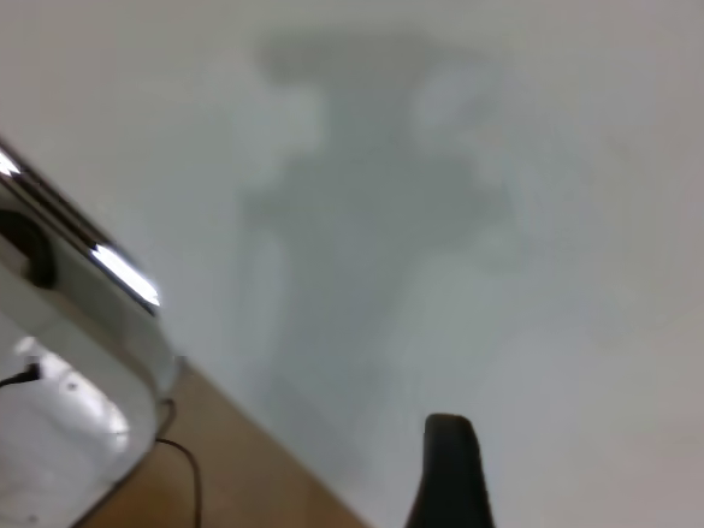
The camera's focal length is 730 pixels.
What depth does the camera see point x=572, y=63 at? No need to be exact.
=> Approx. 18 in.
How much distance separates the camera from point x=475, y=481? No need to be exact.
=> Approx. 4 in.
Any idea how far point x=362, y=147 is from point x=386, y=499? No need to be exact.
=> Approx. 10 in.
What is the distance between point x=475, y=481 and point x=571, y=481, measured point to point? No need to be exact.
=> Approx. 18 in.
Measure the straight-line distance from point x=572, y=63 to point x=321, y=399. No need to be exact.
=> Approx. 11 in.
